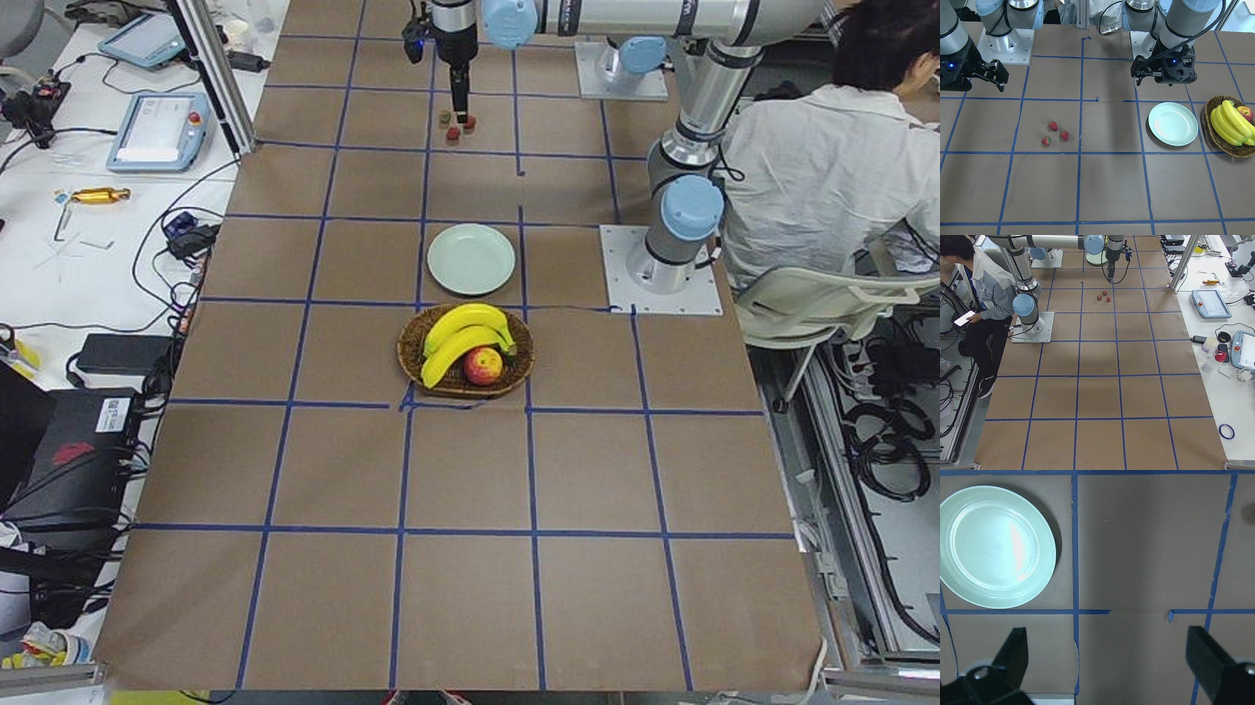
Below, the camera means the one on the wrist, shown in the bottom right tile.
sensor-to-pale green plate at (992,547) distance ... 0.428 meters.
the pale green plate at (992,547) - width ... 0.198 meters.
